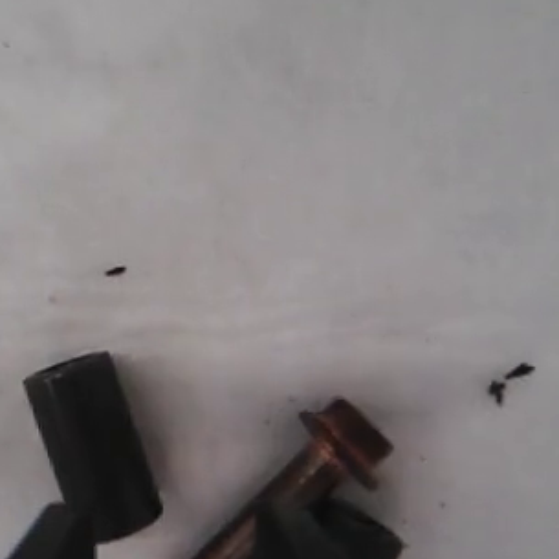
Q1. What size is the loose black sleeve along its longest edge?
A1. The estimate for the length of the loose black sleeve is 33 millimeters.

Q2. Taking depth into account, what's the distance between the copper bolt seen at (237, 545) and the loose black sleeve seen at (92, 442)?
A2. The loose black sleeve lies at a distance from the copper bolt of about 35 millimeters.

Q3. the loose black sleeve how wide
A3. In reality, the loose black sleeve is 17 millimeters wide.

